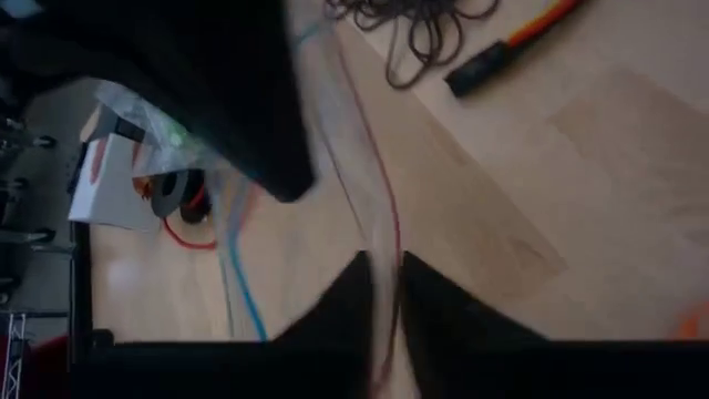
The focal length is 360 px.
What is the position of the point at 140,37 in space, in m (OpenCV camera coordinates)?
(-0.048, -0.037, 0.079)

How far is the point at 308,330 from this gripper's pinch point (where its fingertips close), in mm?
52

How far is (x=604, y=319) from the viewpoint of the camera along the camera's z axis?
0.160m

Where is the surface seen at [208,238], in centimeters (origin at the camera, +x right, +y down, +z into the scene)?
(-14.5, 3.5, 35.0)

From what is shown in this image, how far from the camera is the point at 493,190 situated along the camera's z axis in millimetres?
204

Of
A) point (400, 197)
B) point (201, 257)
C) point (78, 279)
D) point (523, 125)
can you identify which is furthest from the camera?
point (78, 279)

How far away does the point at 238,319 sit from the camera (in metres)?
0.297

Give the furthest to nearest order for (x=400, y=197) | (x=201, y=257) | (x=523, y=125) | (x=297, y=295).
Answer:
(x=201, y=257) > (x=297, y=295) > (x=400, y=197) > (x=523, y=125)

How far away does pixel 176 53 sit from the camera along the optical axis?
0.078 m

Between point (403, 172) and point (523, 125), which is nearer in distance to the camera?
point (523, 125)

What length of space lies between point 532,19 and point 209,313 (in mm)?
335

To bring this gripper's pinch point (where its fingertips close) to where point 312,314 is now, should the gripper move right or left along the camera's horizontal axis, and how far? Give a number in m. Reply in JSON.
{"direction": "left", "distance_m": 0.018}

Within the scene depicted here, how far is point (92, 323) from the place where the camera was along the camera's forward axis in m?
0.449

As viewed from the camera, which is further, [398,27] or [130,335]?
[130,335]

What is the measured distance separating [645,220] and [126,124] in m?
0.450

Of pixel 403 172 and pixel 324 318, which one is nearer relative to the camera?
pixel 324 318

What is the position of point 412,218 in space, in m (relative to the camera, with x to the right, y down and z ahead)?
(0.035, 0.010, 0.229)

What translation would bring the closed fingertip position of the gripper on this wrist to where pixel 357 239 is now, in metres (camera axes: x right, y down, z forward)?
(-0.010, 0.007, 0.140)

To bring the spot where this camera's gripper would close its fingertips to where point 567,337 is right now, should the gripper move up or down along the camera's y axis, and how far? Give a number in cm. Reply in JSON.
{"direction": "down", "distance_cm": 4.4}

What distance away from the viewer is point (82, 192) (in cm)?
37.9

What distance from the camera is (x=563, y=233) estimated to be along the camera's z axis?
0.178 m

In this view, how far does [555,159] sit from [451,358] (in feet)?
0.529

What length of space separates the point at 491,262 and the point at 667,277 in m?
0.074

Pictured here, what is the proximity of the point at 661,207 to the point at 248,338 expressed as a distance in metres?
0.277

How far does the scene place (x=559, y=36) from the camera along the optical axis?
0.671ft

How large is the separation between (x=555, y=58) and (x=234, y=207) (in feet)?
0.923

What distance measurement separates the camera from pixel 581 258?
17.1cm
